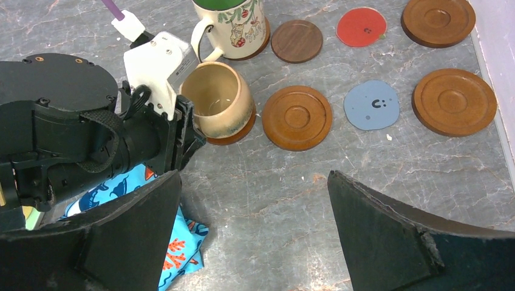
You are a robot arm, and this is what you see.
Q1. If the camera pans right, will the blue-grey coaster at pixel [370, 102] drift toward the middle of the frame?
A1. Yes

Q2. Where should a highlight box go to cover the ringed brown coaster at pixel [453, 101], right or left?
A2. Right

